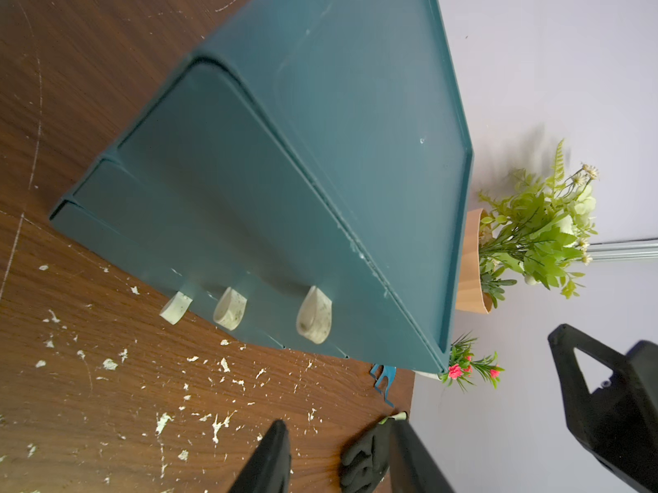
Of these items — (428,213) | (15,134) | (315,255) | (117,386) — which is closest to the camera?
(315,255)

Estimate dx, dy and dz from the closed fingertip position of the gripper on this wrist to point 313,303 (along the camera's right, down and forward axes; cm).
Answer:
(-1.0, -3.3, 3.1)

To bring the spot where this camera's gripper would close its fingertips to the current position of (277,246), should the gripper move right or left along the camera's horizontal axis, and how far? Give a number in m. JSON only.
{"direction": "left", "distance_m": 0.024}

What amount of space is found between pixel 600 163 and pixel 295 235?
0.626 meters

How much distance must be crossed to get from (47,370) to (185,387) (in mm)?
100

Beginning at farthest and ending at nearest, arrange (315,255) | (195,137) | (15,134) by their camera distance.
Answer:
1. (15,134)
2. (315,255)
3. (195,137)

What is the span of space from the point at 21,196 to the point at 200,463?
0.253 metres

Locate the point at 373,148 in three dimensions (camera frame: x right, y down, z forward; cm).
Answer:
(1.8, -3.6, 11.4)

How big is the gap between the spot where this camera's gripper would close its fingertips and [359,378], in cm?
43.4

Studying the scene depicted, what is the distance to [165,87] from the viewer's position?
72 mm

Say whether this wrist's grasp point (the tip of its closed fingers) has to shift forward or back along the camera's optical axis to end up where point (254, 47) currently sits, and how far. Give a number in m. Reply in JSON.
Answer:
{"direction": "back", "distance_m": 0.019}

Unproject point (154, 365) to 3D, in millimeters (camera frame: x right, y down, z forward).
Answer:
(-153, 98, 241)

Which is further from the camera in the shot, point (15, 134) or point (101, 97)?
point (101, 97)

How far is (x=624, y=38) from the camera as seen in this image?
1.152 feet

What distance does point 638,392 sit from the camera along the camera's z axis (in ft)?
0.416

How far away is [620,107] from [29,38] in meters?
0.667

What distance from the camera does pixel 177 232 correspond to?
0.133 metres

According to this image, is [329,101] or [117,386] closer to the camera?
[329,101]

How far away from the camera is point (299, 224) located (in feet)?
0.315

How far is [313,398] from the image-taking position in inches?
15.43

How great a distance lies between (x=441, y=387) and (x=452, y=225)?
0.586m

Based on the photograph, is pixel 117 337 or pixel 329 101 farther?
pixel 117 337

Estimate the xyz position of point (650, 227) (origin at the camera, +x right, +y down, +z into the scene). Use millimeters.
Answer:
(650, -37, 539)

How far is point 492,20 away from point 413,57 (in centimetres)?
33.4

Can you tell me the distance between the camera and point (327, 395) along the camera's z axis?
41.5 cm

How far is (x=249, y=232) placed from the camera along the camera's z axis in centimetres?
11.1

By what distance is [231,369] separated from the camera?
0.971ft
